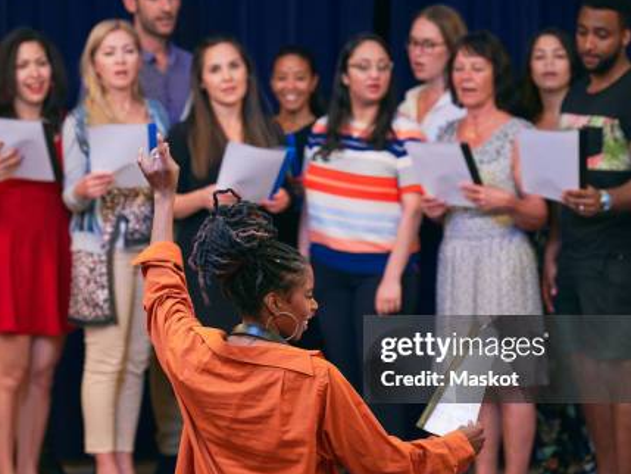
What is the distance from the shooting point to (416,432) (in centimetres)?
1216

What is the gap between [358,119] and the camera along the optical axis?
35.3ft

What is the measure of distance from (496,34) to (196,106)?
203 centimetres

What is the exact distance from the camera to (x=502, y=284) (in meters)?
10.5

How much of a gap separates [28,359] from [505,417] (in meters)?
1.73

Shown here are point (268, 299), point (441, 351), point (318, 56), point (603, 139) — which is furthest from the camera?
point (318, 56)

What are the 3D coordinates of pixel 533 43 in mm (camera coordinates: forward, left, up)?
(11100, -780, 693)

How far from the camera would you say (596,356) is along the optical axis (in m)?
9.20

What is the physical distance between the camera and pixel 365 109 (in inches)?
424

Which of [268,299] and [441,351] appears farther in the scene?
[441,351]

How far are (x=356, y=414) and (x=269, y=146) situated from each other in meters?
4.81

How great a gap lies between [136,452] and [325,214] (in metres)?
2.74

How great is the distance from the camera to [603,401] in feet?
33.7

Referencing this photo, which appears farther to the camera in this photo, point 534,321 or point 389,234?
point 389,234

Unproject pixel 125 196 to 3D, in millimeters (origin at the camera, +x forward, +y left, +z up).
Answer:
(10784, 662, 141)

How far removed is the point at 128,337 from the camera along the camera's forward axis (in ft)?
35.7

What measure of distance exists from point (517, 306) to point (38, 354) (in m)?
1.82

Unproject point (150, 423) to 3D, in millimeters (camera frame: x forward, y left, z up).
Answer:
(13090, 698, -788)

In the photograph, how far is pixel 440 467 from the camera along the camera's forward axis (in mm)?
6164

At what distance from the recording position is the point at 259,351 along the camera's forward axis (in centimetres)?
610

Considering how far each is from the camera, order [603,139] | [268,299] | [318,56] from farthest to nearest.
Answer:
1. [318,56]
2. [603,139]
3. [268,299]

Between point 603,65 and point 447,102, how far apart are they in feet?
2.80

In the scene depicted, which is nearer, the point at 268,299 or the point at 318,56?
the point at 268,299
